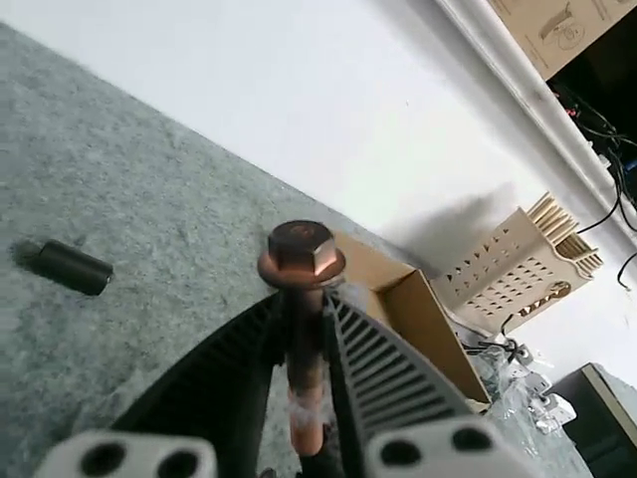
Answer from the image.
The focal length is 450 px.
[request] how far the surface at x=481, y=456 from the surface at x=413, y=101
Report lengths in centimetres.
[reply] 48.2cm
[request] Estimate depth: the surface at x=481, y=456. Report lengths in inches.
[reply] 2.8in
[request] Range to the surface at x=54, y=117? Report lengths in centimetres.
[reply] 31.5cm
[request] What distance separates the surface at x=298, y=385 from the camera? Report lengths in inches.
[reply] 4.7in
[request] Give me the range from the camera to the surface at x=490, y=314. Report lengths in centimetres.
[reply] 67.2cm
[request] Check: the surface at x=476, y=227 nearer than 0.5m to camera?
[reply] no
